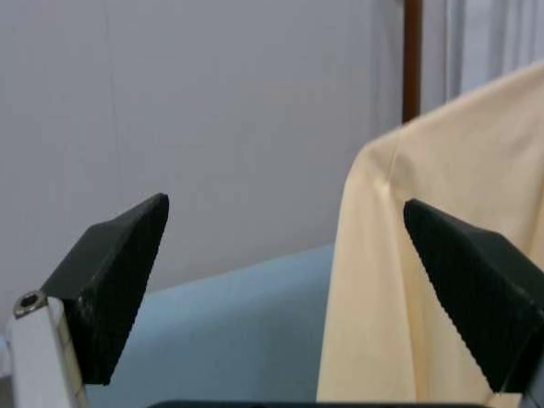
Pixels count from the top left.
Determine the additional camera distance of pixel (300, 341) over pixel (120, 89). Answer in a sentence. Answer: How much farther pixel (300, 341) is than pixel (120, 89) from the camera: 10.0 centimetres.
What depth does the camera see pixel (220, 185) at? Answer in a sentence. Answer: Judging by eye, pixel (220, 185) is 65.5 centimetres from the camera.
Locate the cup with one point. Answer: I can't tell, because I don't see any cup.
